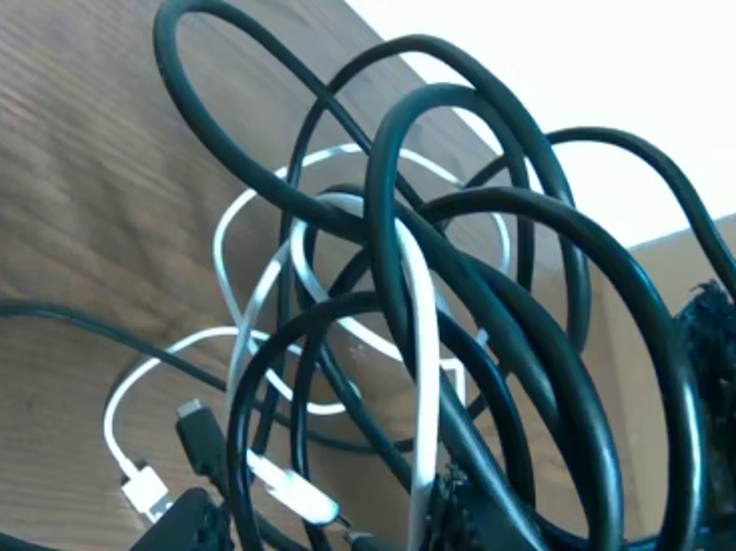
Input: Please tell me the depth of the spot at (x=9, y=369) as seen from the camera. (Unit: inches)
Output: About 9.5 in.
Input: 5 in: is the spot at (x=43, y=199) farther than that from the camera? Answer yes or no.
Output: Yes.
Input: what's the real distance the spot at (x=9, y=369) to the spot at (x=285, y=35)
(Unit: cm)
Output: About 31.6 cm.
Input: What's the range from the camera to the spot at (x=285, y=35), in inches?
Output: About 18.4 in.
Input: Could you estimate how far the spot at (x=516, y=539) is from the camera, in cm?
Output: About 7.7 cm.
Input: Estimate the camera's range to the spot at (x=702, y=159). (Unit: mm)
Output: About 741 mm.
